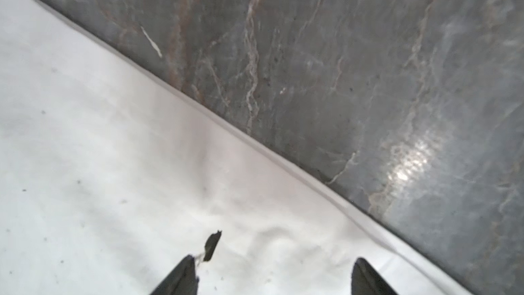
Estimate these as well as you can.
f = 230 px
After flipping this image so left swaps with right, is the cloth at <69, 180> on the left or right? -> Right.
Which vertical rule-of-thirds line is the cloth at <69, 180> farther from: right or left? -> Right.
